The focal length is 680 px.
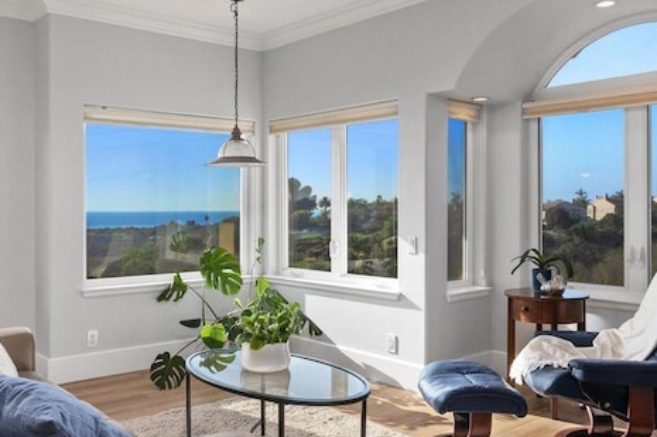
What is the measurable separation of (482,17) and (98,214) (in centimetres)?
310

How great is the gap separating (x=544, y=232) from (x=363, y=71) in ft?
5.75

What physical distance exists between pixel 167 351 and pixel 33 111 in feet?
6.90

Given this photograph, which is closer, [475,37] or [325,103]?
[475,37]

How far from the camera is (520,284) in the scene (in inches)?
195

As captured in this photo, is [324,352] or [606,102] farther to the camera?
[324,352]

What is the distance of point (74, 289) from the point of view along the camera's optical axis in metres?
4.84

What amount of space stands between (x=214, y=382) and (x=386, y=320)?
2102 mm

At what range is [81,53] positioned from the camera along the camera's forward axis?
4812 millimetres

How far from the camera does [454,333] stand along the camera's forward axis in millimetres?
4816

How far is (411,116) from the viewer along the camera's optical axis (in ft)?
15.4

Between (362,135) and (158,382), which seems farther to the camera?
(362,135)

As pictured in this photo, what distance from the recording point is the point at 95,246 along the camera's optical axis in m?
5.09

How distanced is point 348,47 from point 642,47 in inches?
79.1

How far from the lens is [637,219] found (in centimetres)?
438

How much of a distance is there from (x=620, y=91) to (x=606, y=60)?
0.90ft

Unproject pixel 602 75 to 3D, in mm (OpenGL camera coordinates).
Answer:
(1807, 943, -4504)

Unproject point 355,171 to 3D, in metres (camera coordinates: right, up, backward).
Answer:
(0.21, 0.37, -5.32)

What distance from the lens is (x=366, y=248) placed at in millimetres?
5250

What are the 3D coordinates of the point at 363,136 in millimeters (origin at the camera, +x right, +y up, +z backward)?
(272, 636, -5244)

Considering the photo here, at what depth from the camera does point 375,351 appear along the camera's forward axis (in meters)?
4.96
